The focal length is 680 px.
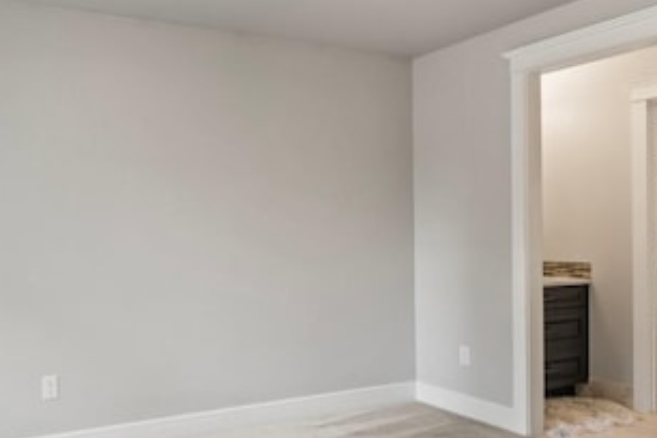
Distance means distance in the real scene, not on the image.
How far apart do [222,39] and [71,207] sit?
1.31m

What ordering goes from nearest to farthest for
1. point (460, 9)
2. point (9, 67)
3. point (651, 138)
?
point (9, 67), point (460, 9), point (651, 138)

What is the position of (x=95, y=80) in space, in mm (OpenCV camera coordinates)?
(-1216, -723, 3389)

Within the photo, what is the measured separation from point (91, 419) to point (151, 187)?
1259 millimetres

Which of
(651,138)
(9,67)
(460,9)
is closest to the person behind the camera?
(9,67)

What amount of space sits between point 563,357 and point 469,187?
1.56 meters

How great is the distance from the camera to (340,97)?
434 cm

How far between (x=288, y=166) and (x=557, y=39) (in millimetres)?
1564

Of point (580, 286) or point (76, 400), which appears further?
point (580, 286)

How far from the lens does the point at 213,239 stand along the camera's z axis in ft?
12.4

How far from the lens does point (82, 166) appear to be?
3334 mm

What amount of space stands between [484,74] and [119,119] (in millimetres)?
2148

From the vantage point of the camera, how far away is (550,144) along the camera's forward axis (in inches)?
215

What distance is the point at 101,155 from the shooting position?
3.40 metres

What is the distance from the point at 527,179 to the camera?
3.96 m

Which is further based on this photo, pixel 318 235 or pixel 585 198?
pixel 585 198

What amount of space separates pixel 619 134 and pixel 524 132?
138cm

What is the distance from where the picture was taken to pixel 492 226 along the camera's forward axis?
4.16 metres

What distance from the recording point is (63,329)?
10.7 ft

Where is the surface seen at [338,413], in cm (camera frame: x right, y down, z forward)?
(4, 119, 421)

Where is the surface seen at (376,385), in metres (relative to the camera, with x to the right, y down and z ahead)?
(0.29, 1.08, 4.46)

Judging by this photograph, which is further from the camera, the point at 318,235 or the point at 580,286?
the point at 580,286

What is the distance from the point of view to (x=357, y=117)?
14.5ft
